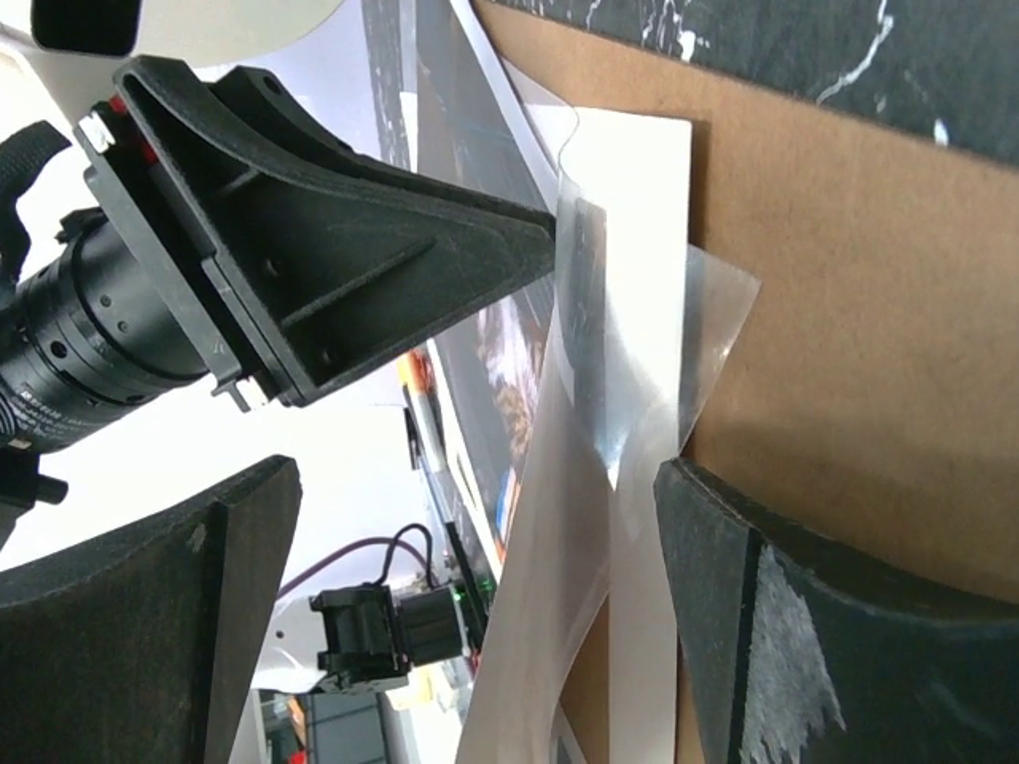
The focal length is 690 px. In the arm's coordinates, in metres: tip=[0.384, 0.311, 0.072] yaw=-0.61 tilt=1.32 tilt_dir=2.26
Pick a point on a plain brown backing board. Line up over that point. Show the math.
Plain brown backing board: at (946, 406)
Going straight down, the gripper lands at: (677, 433)
Error right in the picture ≈ 0.055 m
Error up in the picture ≈ 0.046 m
Picture right, in the arm's axes = (cos(yaw), sin(yaw)) = (cos(-0.61), sin(-0.61)) = (0.820, -0.573)
Picture up, in the arm's axes = (-sin(yaw), cos(yaw)) = (0.573, 0.820)
Move = error right * picture right + error up * picture up = 0.055 * (0.820, -0.573) + 0.046 * (0.573, 0.820) = (0.071, 0.006) m
Goal = tip + move = (0.384, 0.311) + (0.071, 0.006) = (0.455, 0.317) m
Length of the move = sqrt(0.071^2 + 0.006^2) = 0.071 m
Lined up before moving (within 0.02 m)? 0.071 >= 0.02, so no
